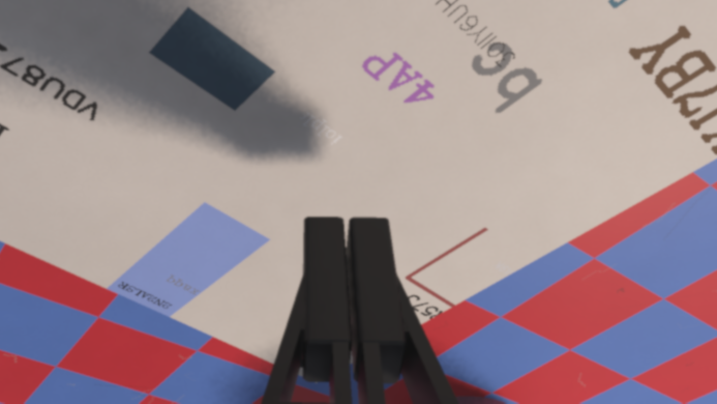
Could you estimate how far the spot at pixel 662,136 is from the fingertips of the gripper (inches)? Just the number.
3.2
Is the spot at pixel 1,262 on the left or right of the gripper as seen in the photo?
left
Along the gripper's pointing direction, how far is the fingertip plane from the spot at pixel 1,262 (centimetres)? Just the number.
1.9
